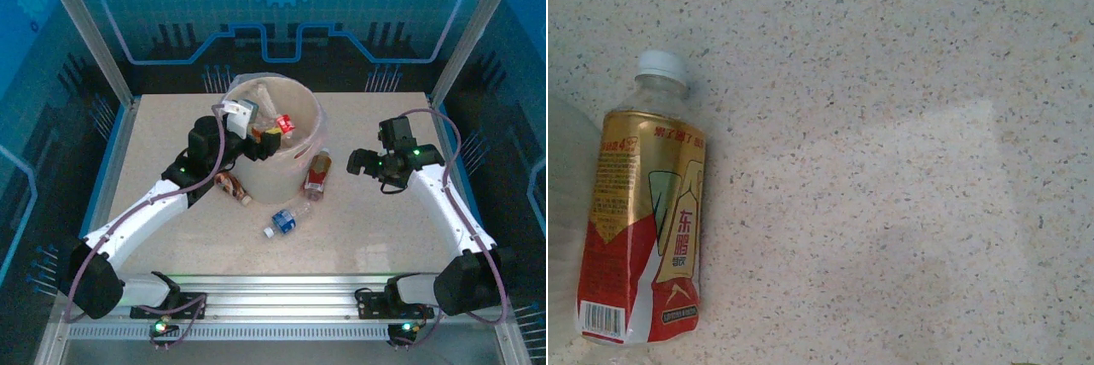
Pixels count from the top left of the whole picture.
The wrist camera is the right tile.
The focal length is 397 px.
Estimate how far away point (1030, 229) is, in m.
0.24
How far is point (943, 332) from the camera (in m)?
0.25
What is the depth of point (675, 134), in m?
0.24
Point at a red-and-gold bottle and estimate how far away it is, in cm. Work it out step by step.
Position in the image: (646, 233)
Endpoints: (636, 343), (647, 53)
Span in the image = √((647 - 636)² + (343 - 53)²) = 290 px
True span ≈ 17.7 cm
Depth = focal length · true span / span in the image = 397 · 17.7 / 290 = 24.2 cm
